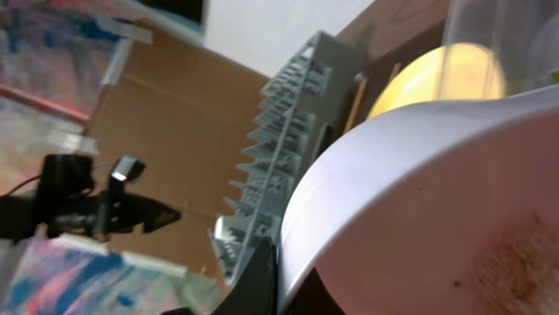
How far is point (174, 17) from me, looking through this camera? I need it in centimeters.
104.1 cm
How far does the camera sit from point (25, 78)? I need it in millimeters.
923 mm
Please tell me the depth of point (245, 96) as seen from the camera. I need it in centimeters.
113.9 cm
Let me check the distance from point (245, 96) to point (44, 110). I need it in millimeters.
689 mm
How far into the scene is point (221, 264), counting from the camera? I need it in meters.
0.558 m
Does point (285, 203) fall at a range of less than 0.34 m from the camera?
nope
